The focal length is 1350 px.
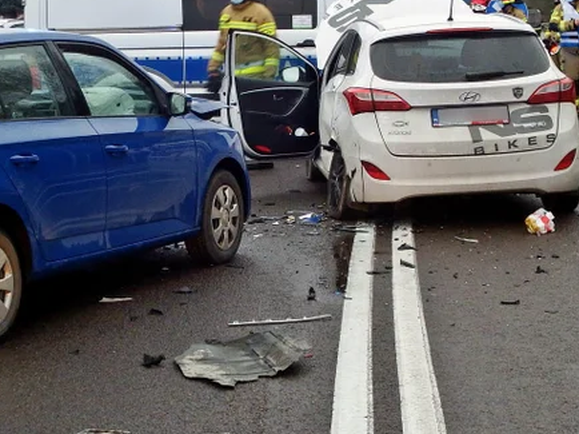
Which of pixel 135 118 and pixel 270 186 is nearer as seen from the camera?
pixel 135 118

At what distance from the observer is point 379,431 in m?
5.04

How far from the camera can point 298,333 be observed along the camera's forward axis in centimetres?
685

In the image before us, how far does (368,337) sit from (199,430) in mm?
1715

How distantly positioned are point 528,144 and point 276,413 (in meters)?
5.34

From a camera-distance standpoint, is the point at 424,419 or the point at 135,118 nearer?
the point at 424,419

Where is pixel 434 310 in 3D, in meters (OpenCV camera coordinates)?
(0.78, 0.51, 7.34)

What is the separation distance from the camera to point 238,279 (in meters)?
8.41

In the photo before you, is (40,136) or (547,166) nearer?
(40,136)

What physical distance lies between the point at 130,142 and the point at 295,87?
4399mm

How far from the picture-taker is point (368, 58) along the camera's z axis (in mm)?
10452

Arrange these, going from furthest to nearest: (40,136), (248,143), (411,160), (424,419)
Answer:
(248,143), (411,160), (40,136), (424,419)

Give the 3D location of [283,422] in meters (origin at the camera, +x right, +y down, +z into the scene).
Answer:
(-0.02, 0.80, 5.24)

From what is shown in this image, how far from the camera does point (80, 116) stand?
24.5ft

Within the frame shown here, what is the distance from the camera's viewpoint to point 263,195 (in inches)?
506

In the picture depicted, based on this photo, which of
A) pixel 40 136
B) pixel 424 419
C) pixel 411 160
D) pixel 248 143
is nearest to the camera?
pixel 424 419

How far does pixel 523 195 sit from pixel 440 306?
5.22 metres

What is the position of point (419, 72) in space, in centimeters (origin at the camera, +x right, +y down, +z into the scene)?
(99, -110, 1027)

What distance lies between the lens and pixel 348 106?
1038cm

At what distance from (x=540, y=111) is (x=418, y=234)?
133 cm

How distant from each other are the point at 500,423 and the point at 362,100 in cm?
537

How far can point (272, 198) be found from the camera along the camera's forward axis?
12.6 metres

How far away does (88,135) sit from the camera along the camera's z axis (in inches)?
291
